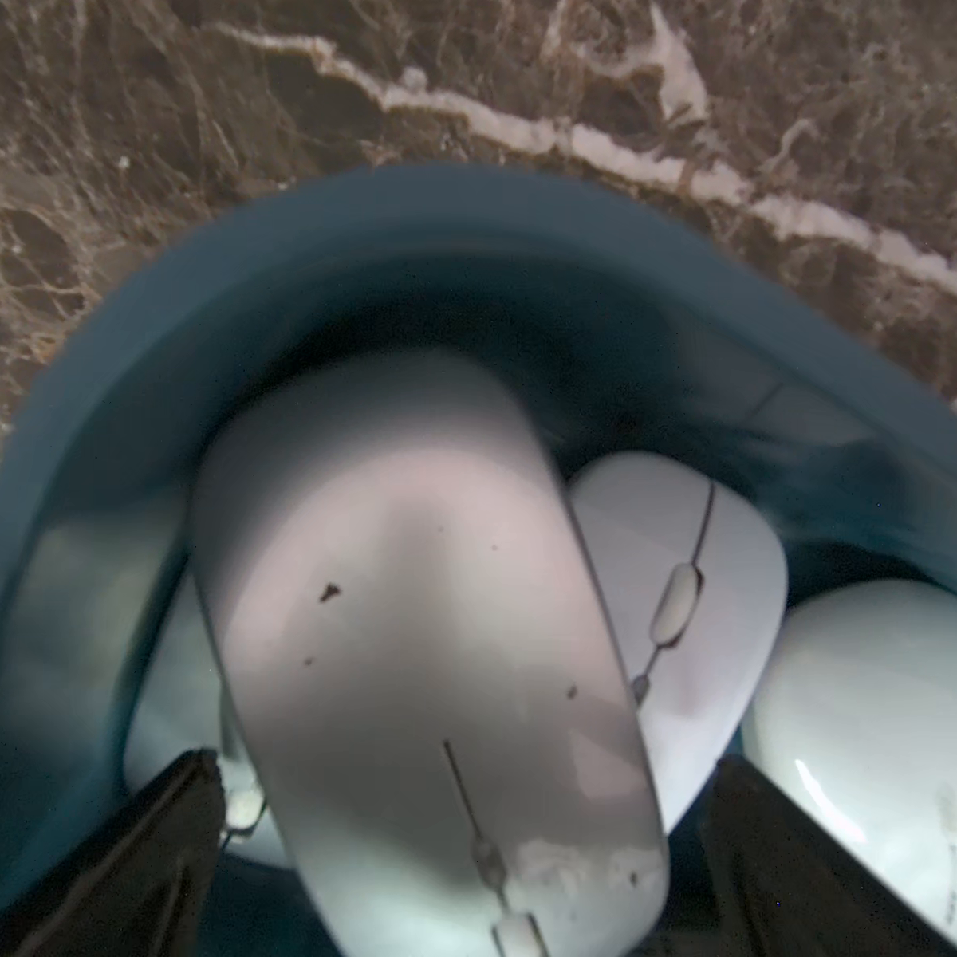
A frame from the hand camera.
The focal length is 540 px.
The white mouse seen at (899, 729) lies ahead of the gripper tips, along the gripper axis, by 0.5 in.
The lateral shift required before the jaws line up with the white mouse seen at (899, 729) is 3.5 in right.
